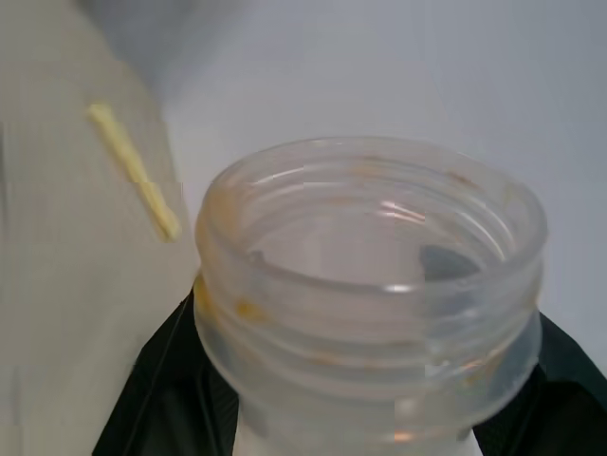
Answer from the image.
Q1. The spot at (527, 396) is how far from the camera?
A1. 6.3 centimeters

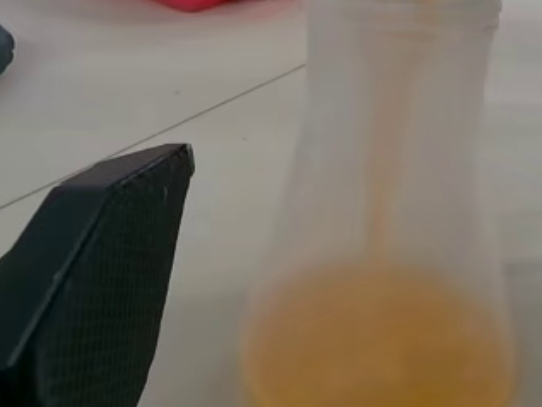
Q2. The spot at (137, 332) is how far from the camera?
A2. 8.2 centimeters

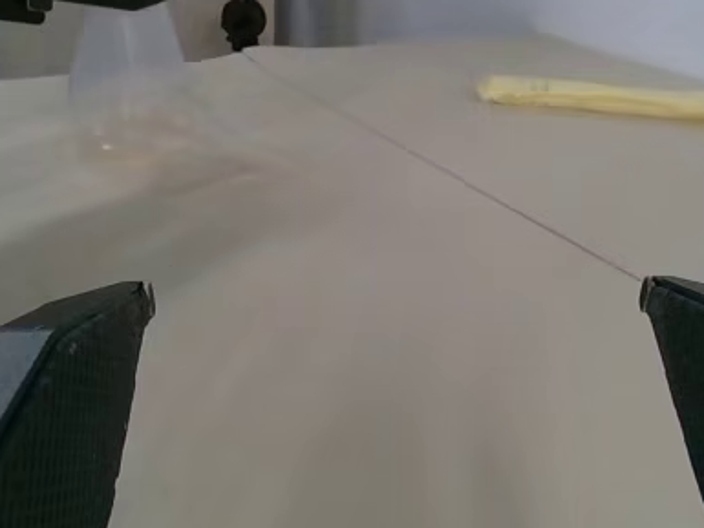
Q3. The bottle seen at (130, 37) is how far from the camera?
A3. 41.7 centimeters

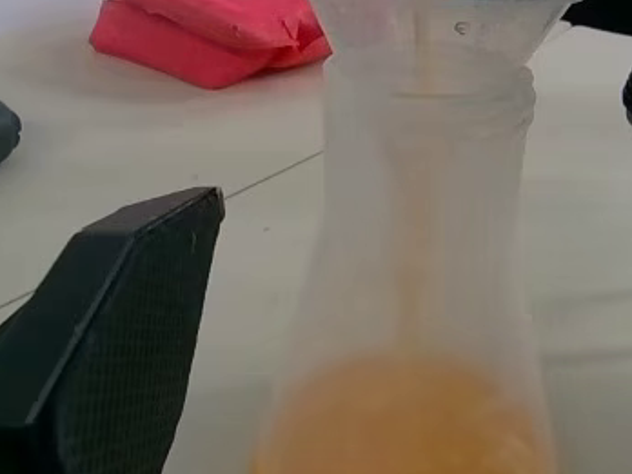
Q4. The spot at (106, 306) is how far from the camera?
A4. 6.8 centimeters

